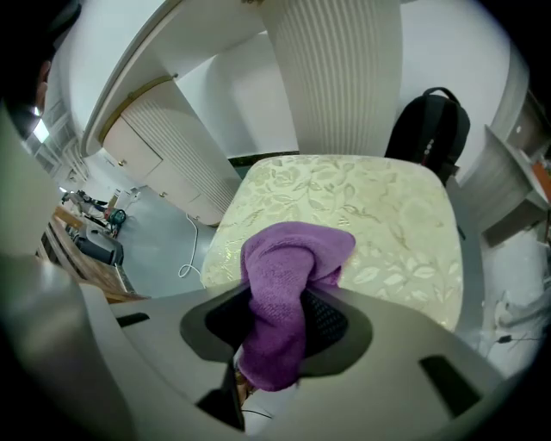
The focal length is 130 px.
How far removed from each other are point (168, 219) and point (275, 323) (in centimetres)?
137.0

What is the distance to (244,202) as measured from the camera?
7.24 inches

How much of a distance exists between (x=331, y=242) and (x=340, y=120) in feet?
0.960

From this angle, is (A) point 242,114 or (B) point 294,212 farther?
(A) point 242,114

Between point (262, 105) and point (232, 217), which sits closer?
point (232, 217)

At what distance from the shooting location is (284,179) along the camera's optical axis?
181 millimetres

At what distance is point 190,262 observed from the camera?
0.687 m

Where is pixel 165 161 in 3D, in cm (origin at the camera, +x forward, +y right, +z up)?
(36.6, -40.3, 20.5)

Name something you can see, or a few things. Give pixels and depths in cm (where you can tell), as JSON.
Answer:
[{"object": "black backpack", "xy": [431, 129]}, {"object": "cloth", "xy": [284, 293], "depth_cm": 8.0}, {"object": "seat", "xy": [387, 225], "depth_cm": 11.0}]

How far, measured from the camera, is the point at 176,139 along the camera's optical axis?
0.354 meters

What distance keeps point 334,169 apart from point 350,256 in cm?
11.8

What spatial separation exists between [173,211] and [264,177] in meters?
1.252

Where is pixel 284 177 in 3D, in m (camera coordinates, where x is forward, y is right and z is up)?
(0.184, 0.012, 0.060)

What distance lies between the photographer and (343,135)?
0.266 m

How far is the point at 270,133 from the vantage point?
67.7cm

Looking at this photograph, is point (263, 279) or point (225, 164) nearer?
point (263, 279)

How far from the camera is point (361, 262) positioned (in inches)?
4.07

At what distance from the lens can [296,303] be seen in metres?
0.078
